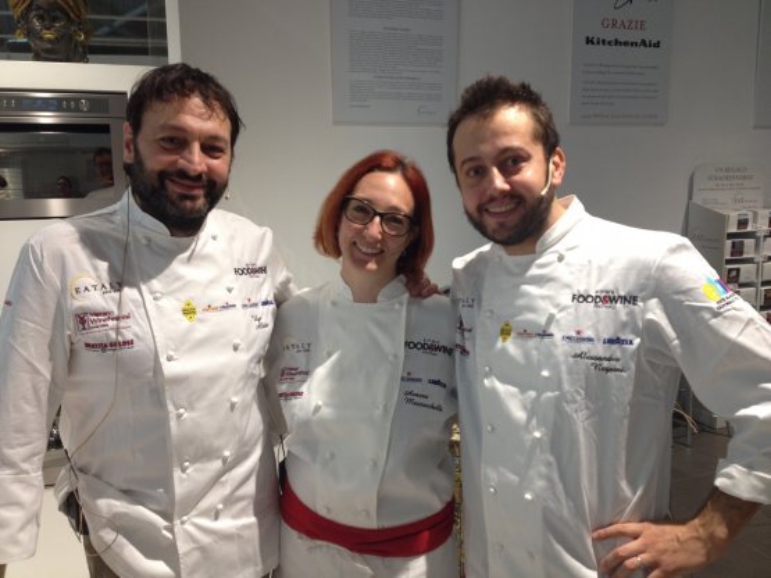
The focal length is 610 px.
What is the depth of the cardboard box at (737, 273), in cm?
307.4
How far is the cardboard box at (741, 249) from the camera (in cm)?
305.5
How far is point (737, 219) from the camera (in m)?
3.051
